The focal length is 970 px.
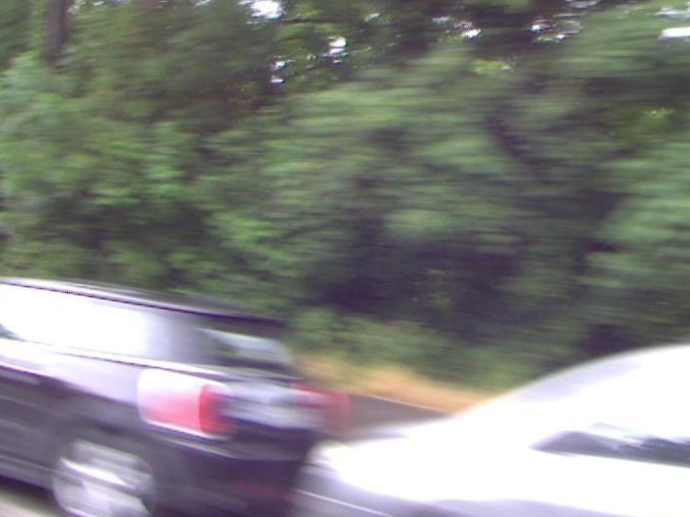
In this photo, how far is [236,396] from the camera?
19.2 feet

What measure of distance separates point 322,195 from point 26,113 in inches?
220

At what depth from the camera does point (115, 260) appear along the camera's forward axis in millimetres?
15998

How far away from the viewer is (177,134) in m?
17.0

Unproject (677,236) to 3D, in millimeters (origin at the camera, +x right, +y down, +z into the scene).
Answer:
(3393, -220, 9630)

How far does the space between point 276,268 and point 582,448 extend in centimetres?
1248

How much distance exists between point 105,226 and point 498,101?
7.28 meters

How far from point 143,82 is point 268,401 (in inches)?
489

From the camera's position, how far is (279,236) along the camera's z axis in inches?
589

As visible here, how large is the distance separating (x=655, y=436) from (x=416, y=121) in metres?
7.32

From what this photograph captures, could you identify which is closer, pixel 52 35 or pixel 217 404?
pixel 217 404

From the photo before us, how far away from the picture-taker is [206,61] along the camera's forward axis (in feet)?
58.8

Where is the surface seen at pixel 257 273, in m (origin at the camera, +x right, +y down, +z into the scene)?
(-1.43, 0.25, 16.55)

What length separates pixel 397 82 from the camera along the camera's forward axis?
13.0 metres

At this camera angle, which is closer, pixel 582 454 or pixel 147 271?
pixel 582 454

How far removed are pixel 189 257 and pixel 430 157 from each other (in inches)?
249

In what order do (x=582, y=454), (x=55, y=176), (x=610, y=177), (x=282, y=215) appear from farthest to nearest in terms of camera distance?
(x=55, y=176), (x=282, y=215), (x=610, y=177), (x=582, y=454)

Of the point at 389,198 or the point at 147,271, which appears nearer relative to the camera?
the point at 389,198

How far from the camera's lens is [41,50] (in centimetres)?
1914

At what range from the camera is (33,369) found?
243 inches

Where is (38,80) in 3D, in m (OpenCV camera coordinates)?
(-4.59, -2.57, 15.55)

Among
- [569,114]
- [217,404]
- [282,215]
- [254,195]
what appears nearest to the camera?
[217,404]

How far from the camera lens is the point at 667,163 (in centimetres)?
1063
